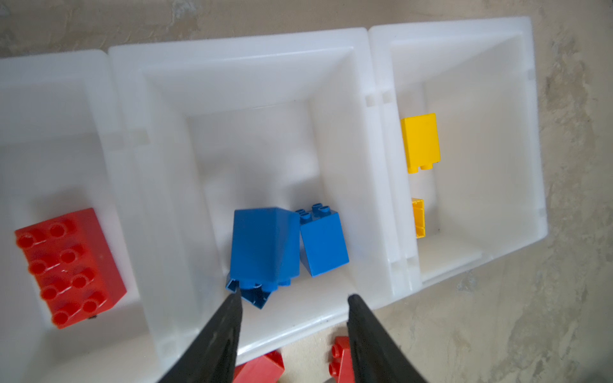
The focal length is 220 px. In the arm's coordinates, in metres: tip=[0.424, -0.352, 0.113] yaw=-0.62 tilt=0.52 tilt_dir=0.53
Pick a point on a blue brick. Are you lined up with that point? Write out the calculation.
Blue brick: at (265, 244)
Going straight down, the gripper lands at: (281, 281)
Offset right in the picture ≈ -0.008 m
Offset up in the picture ≈ 0.019 m
Picture right, in the arm's axes = (cos(yaw), sin(yaw)) = (cos(-0.62), sin(-0.62)) = (0.814, -0.581)
Picture up, in the arm's axes = (-sin(yaw), cos(yaw)) = (0.581, 0.814)
Move = offset right × picture right + offset up × picture up = -0.008 × (0.814, -0.581) + 0.019 × (0.581, 0.814) = (0.005, 0.020) m
Target = tip + move = (0.424, -0.352) + (0.005, 0.020) = (0.429, -0.332) m
Length of the move = √(0.005² + 0.020²) = 0.021 m
Lined up (within 0.02 m)? 0.021 ≥ 0.02, so no
